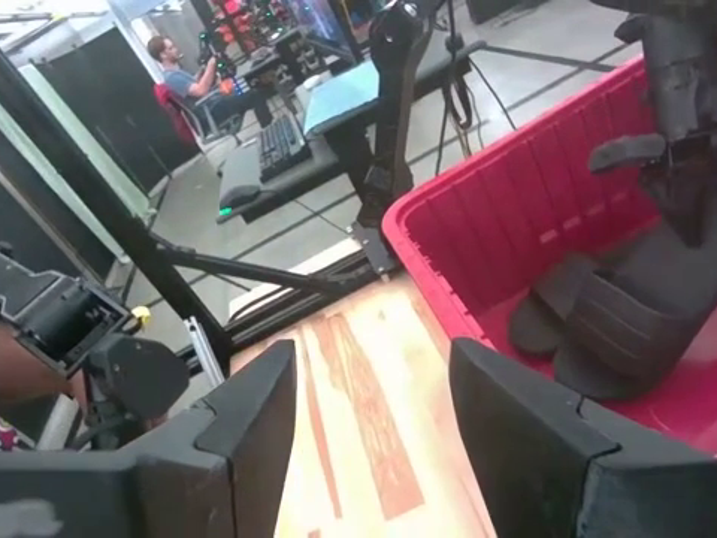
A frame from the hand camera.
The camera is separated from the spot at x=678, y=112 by 43.2 cm.
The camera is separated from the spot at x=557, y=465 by 6.7 cm.
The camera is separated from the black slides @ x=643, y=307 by 44.5 cm.
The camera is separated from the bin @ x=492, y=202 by 58.4 cm.
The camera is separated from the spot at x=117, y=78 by 452.3 cm.
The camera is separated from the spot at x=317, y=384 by 69.7 cm.
